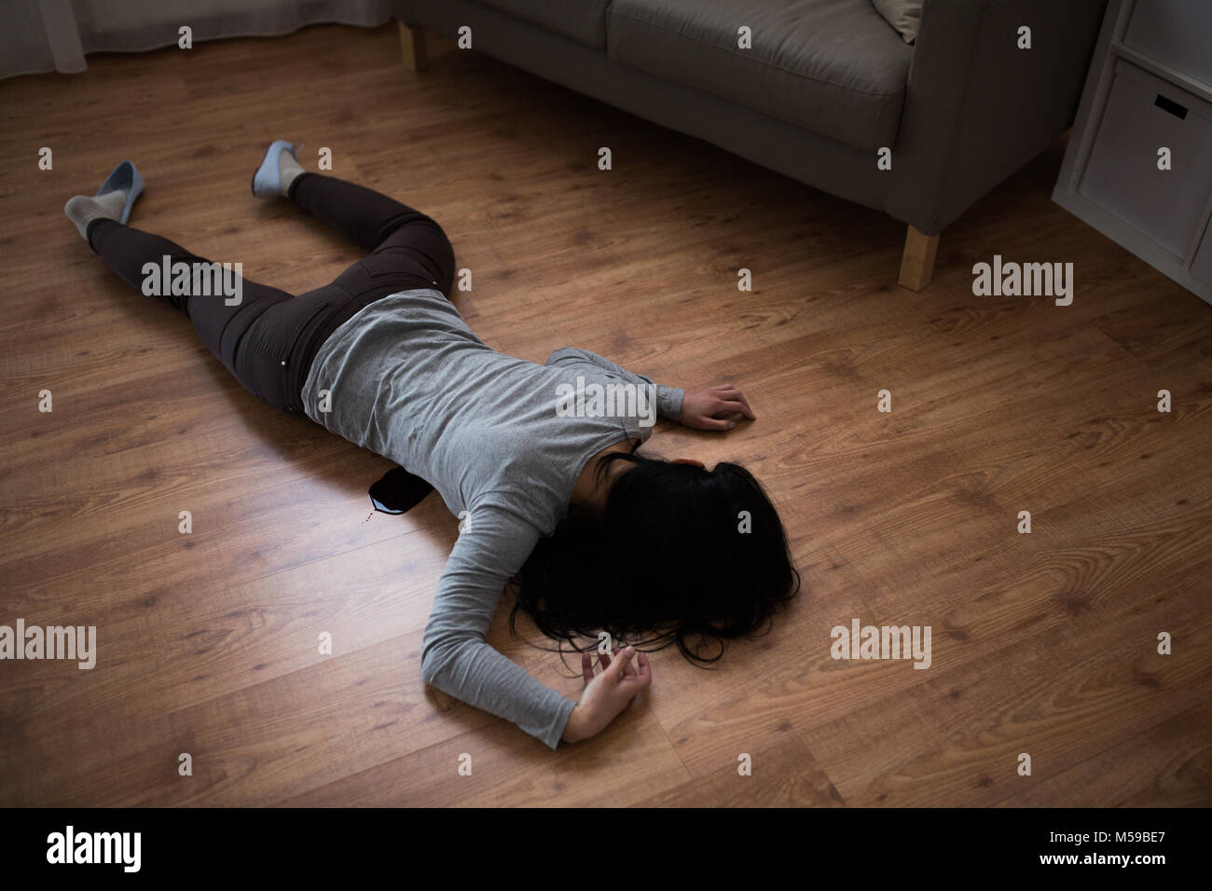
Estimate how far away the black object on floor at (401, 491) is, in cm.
168.1
